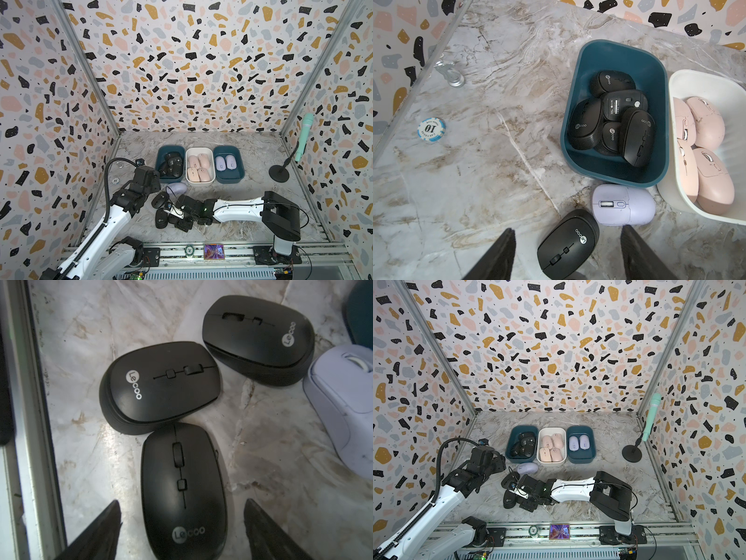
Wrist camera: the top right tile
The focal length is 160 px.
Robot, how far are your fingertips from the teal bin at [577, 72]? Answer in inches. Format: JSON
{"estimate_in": 9.3}

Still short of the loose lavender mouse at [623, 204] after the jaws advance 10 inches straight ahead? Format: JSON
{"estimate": false}

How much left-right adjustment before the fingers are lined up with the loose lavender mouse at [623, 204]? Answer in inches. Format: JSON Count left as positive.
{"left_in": -3.4}

